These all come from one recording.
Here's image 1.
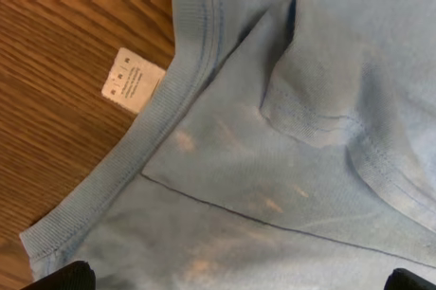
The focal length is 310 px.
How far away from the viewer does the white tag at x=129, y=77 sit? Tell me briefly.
The z-distance from the camera to the white tag at x=129, y=77 is 6.1 in.
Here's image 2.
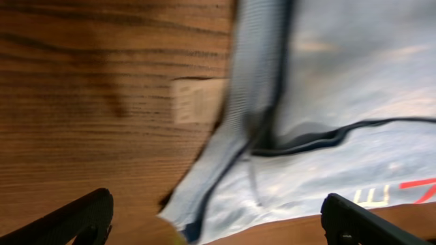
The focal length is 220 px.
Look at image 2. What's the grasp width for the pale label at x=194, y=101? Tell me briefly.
The real-world width of the pale label at x=194, y=101 is close to 1.0 in.
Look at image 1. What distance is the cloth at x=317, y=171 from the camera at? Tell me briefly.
The cloth at x=317, y=171 appears at a camera distance of 6.7 in.
